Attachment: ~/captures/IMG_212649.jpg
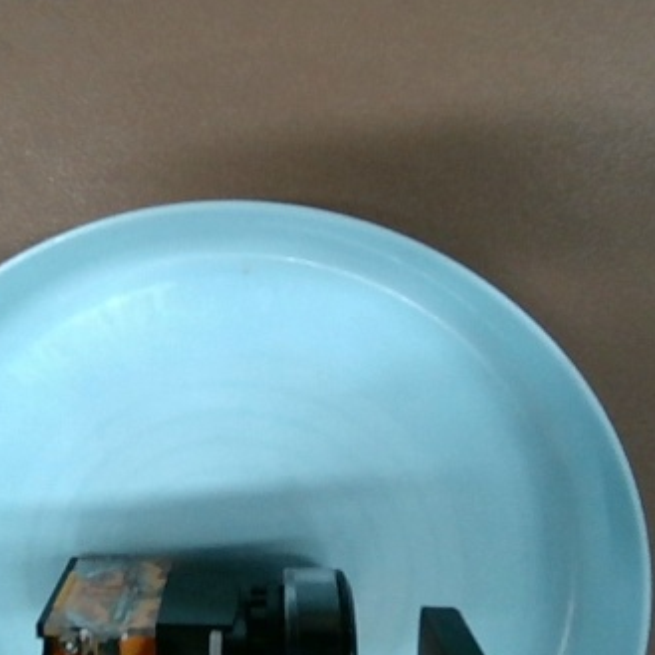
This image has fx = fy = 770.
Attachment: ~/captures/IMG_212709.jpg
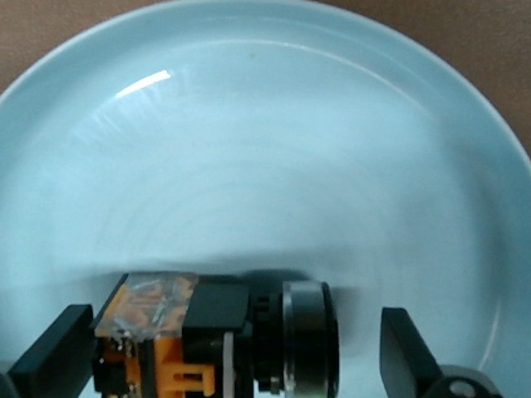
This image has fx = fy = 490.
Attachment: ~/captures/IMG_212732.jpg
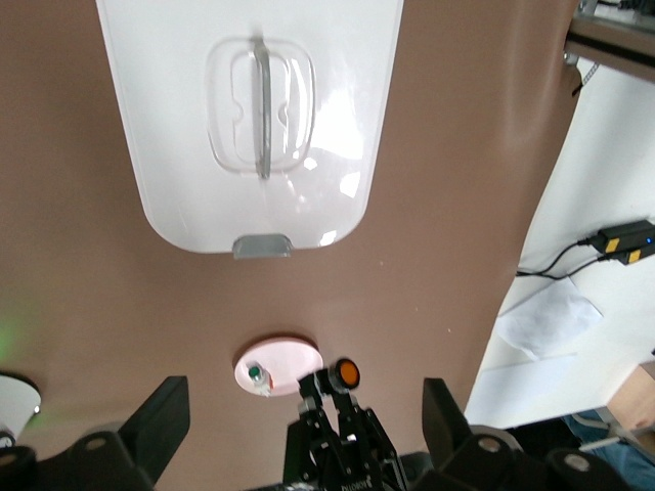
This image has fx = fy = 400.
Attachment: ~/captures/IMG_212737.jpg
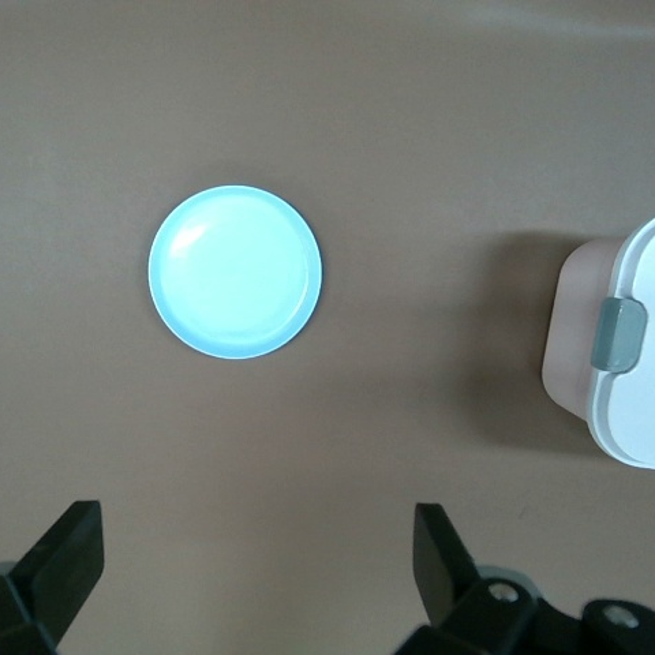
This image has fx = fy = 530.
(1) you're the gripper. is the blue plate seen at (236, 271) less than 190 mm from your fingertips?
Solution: No.
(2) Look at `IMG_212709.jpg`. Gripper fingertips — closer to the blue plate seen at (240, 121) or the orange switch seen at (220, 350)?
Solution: The closer one is the orange switch.
